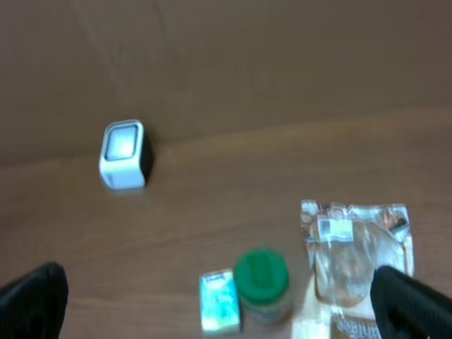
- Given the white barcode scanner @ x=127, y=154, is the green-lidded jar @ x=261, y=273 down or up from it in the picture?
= down
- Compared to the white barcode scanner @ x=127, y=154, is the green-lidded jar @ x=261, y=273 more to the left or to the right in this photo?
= right
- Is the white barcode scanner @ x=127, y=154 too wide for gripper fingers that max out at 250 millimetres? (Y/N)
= N.
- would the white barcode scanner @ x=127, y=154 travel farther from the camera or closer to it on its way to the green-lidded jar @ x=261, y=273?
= closer
